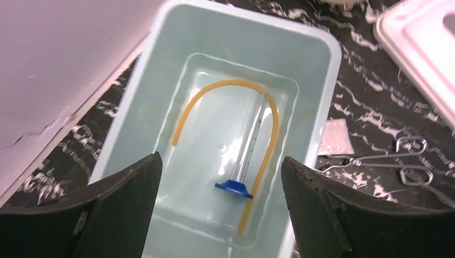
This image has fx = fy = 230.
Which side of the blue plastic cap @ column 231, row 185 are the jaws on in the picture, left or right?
left
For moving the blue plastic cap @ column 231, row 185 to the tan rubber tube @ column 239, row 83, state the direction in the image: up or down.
up
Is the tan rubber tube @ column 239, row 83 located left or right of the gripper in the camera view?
right
